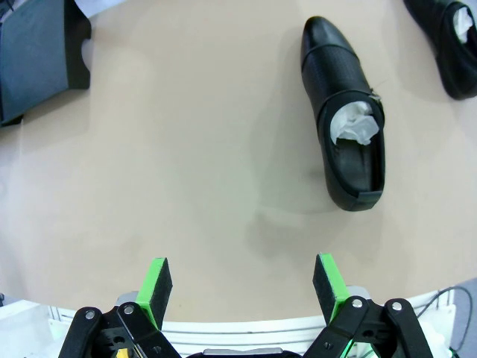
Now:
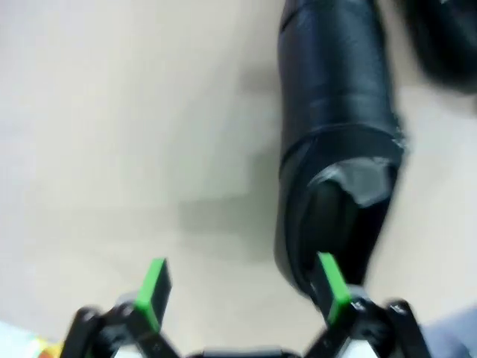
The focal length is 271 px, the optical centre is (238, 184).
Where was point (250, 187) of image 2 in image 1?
[304, 160]
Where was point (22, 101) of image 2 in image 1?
[145, 115]
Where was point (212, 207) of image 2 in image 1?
[281, 176]
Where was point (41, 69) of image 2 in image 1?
[162, 95]
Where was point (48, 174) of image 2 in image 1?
[164, 163]
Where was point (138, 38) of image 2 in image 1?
[230, 77]
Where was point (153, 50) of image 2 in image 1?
[239, 83]
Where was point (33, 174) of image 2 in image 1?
[150, 164]
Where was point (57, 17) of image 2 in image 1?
[172, 63]
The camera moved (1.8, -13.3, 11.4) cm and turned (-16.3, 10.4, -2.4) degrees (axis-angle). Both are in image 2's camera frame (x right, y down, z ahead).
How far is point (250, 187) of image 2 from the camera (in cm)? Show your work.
In image 1: (304, 160)
Lens distortion: small
With the camera's turn undone = (304, 160) rotated by (16.3, -10.4, 2.4) degrees = (259, 82)
Parallax in y = 82 - 187 = -105 px
Pixels from centre = 82 - 184 = -102 px
Depth = (focal length × move down - pixels from centre × move ahead) / parallax = (271 × (-13.3) - (-102) × 11.4) / (-105) = (-3604.3 - (-1162.8)) / (-105) = -2441.5 / (-105) = 23.3 cm
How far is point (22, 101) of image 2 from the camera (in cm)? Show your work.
In image 1: (145, 115)
Lens distortion: too large to triangulate
Estimated depth ≈ 20.5 cm
